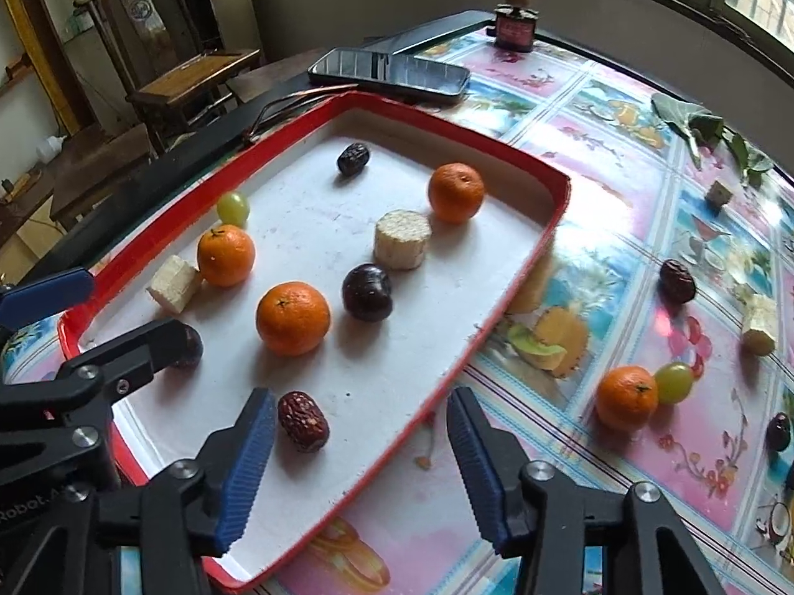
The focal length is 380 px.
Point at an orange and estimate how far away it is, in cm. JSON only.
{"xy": [293, 311], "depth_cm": 17.2}
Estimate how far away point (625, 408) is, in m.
0.140
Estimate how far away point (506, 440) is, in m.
0.087
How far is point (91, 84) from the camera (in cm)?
123.5
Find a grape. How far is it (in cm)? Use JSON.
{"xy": [673, 378], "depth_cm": 14.5}
